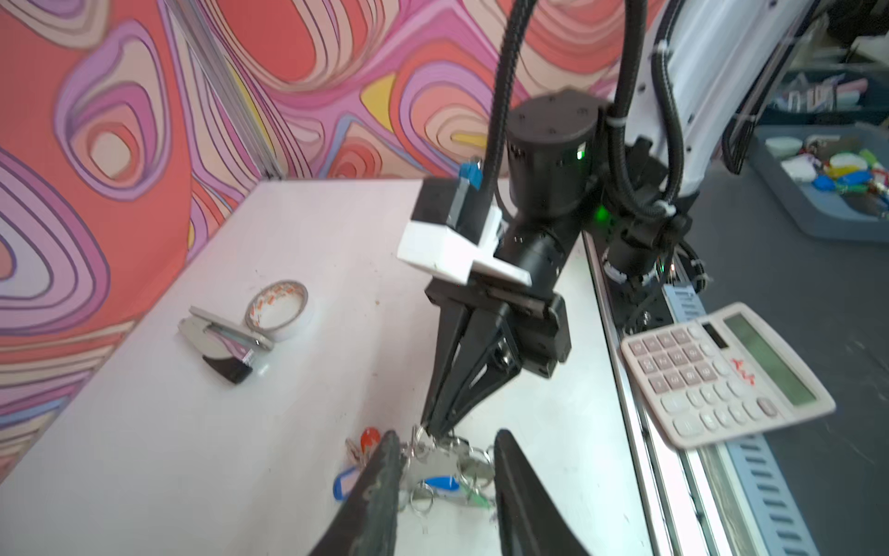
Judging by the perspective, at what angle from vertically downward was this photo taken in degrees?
42
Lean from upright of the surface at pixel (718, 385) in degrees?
81
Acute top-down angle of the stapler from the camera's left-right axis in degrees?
23
